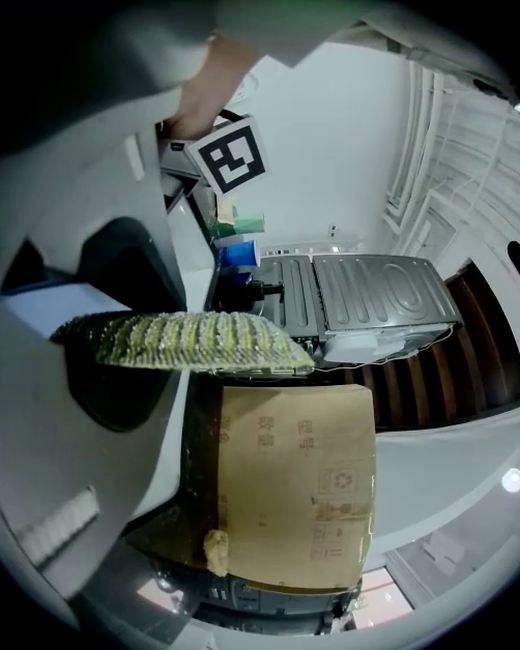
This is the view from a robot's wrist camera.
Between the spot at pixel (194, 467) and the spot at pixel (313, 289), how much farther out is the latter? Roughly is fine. ~0.52 meters
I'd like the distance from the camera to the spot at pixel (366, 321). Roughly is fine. ~0.57 meters
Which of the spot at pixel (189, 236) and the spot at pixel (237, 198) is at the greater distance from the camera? The spot at pixel (237, 198)
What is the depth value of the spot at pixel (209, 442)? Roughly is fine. ~0.23 meters
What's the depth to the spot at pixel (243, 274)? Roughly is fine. ~0.34 meters
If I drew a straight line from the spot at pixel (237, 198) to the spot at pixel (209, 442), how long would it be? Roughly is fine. ~2.31 meters
